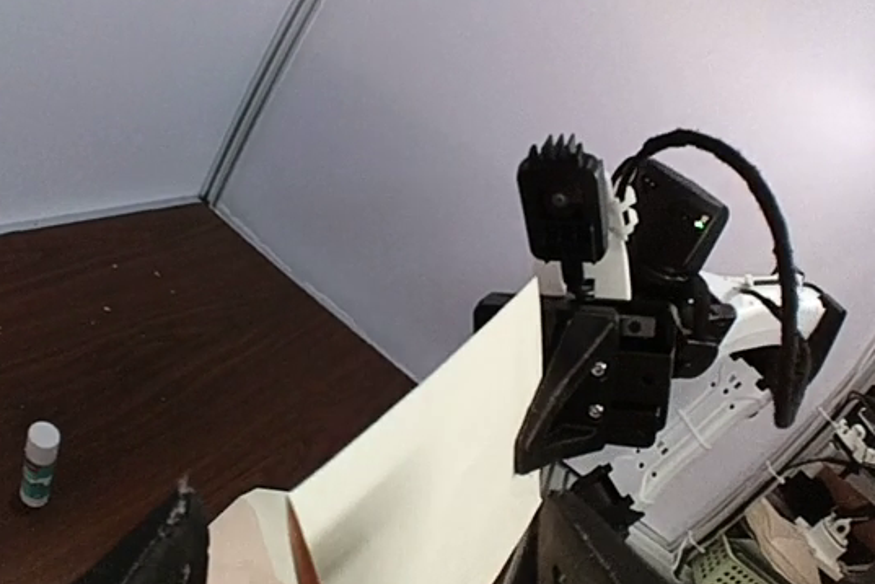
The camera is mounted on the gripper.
Do you know how far the fingertips are from the glue stick? No need to be exact.
=> ~0.33 m
